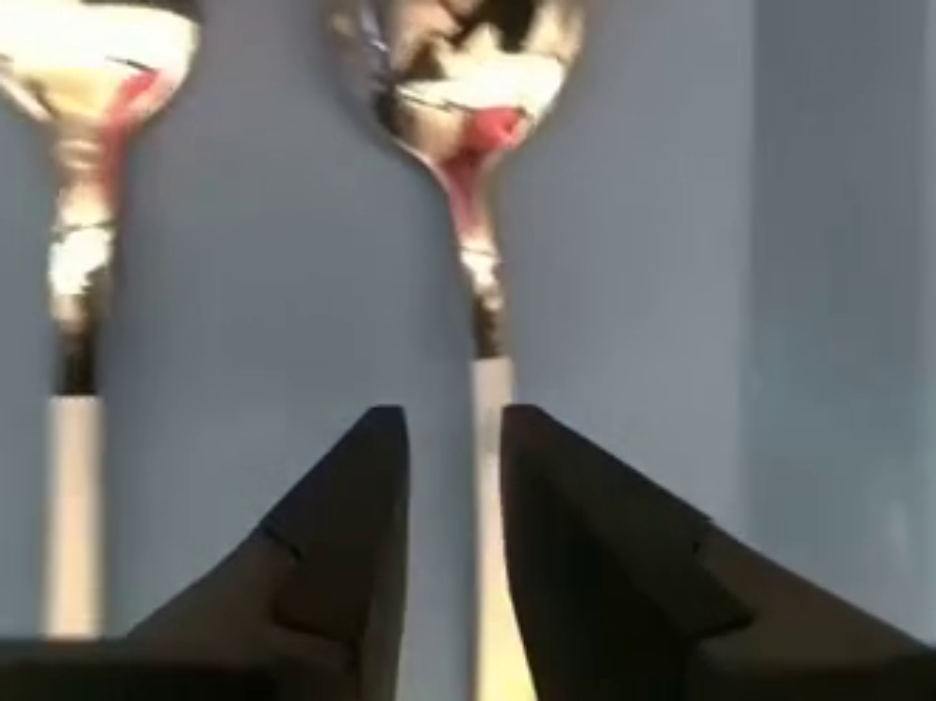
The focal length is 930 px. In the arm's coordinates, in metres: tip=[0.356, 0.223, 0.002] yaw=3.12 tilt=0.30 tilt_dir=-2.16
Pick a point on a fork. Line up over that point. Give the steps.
Fork: pixel (74, 57)
Going straight down, the gripper lands at: (443, 411)
Gap right in the image ≈ -0.045 m
Gap up in the image ≈ 0.043 m
Image right, in the arm's axes = (cos(yaw), sin(yaw)) = (cos(3.12), sin(3.12)) = (-1.000, 0.022)
Image up, in the arm's axes = (-sin(yaw), cos(yaw)) = (-0.022, -1.000)
Move = gap right × image right + gap up × image up = -0.045 × (-1.000, 0.022) + 0.043 × (-0.022, -1.000) = (0.044, -0.044) m
Target = tip + move = (0.356, 0.223) + (0.044, -0.044) = (0.400, 0.179) m
Length of the move = √(0.044² + (-0.044)²) = 0.062 m
Lined up already (within 0.02 m)? 0.062 ≥ 0.02, so no
